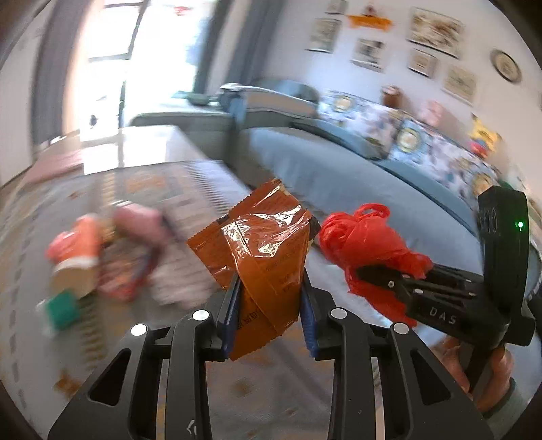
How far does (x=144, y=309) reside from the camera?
199 mm

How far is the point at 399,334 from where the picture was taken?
6.0 cm

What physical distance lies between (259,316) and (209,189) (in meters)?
0.416

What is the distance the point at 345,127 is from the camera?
1286 mm

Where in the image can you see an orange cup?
[74,257]

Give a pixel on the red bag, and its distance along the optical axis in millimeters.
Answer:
(366,243), 165 millimeters

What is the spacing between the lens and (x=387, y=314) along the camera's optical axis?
154 millimetres

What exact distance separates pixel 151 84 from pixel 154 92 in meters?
0.122

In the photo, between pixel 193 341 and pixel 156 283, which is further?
pixel 156 283

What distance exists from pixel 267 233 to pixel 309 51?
95.79 inches

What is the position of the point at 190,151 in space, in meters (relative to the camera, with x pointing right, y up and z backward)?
(-0.279, 0.250, -0.651)

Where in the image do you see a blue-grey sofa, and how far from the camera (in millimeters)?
[338, 176], 841 millimeters

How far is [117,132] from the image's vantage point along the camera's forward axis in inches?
28.31

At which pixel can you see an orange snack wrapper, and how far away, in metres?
[260, 250], 0.108 metres

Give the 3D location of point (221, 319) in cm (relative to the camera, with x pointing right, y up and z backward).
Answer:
(-2.0, -3.8, -7.6)

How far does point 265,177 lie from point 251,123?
396 mm

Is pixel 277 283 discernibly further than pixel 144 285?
No

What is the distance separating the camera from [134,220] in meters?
0.261

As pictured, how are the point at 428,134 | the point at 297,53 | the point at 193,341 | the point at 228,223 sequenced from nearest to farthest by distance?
the point at 193,341, the point at 228,223, the point at 428,134, the point at 297,53

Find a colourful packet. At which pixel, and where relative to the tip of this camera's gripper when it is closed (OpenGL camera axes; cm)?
(125, 273), offset (-17.7, -2.6, -7.4)

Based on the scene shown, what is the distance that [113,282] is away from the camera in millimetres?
191

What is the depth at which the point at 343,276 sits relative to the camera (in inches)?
13.51
